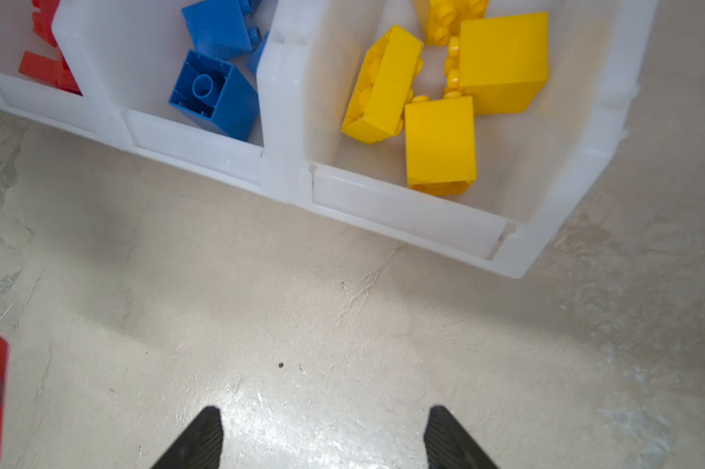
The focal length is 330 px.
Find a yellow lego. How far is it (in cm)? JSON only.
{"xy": [392, 65], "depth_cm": 16.6}
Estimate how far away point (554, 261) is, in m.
0.175
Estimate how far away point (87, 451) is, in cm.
23.5
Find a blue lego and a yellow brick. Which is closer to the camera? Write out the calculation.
Blue lego: pixel (215, 17), depth: about 20.7 cm
Yellow brick: pixel (440, 122), depth: about 16.1 cm
Depths: 16.1 < 20.7
Answer: yellow brick
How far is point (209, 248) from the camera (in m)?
0.227
